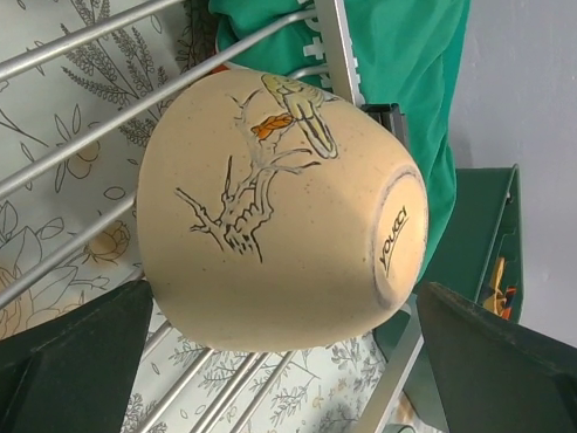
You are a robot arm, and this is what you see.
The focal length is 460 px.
Who is nearer to the camera, the beige bowl located at (281, 205) or the rack?
(a) the beige bowl
(b) the rack
=> a
Teleop here, how wide is the beige bowl located at (281, 205) so I can set the jaws?
(a) 56mm
(b) 139mm
(c) 89mm
(d) 219mm
=> c
